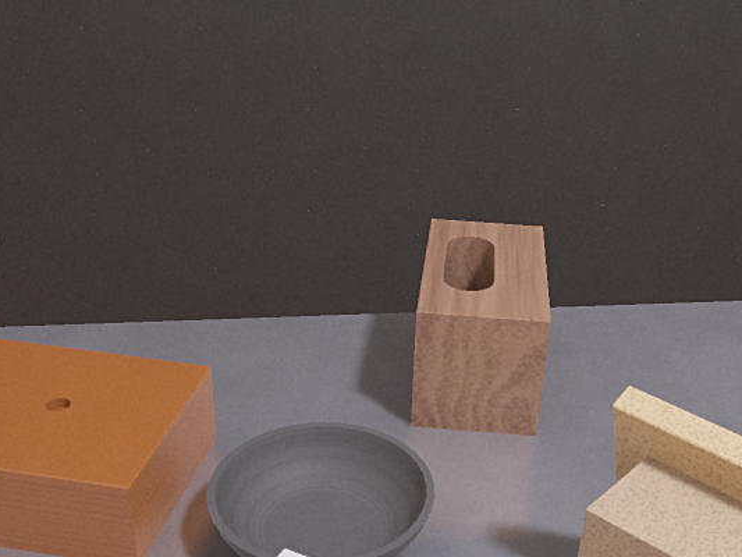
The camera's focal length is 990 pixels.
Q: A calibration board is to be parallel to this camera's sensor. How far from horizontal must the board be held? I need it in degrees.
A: 63 degrees
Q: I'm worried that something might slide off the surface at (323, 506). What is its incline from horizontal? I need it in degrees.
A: 0 degrees
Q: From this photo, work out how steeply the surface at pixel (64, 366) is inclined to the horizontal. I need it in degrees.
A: 0 degrees
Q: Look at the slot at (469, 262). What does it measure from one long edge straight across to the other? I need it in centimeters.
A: 2.3 centimetres
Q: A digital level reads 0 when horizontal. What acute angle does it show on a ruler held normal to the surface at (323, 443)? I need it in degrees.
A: 27 degrees
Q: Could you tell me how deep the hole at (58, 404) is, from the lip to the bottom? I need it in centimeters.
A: 0.4 centimetres
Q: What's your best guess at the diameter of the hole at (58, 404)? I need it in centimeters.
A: 0.9 centimetres
